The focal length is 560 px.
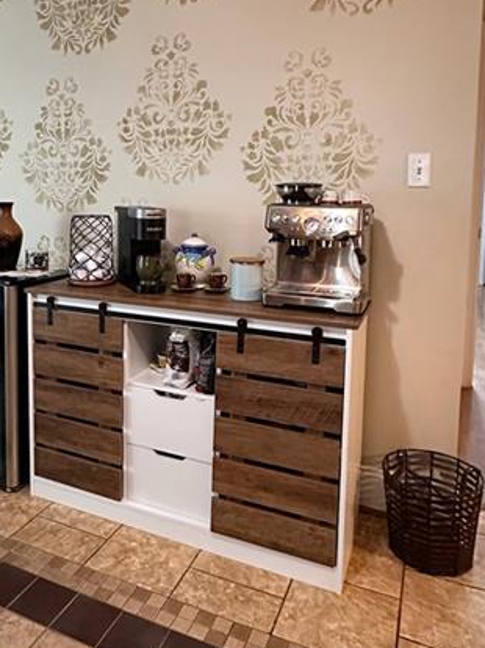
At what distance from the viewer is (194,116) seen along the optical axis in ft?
7.20

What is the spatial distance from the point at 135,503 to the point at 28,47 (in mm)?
2067

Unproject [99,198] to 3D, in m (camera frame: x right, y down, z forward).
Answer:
(-0.65, -0.58, 2.42)

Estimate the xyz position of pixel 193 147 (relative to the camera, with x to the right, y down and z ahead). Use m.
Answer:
(-0.21, -0.73, 2.22)

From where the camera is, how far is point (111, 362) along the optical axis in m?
2.01

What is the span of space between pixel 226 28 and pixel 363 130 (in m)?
0.68

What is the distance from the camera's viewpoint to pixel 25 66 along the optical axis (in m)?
2.42

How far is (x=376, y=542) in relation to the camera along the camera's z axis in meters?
2.18

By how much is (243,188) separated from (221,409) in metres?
0.87

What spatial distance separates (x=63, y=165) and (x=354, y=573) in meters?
1.98

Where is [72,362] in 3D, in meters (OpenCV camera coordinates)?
(-0.64, 0.14, 2.06)

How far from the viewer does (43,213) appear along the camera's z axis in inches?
100

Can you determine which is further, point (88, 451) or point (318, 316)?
point (88, 451)

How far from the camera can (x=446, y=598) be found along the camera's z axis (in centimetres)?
193

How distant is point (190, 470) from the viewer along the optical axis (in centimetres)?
200

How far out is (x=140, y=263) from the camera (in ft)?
6.75

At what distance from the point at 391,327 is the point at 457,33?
103 cm

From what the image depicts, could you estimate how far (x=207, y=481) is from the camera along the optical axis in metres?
1.99

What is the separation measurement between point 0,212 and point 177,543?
1478mm

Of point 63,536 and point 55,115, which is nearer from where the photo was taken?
point 63,536

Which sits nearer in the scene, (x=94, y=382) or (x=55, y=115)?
(x=94, y=382)
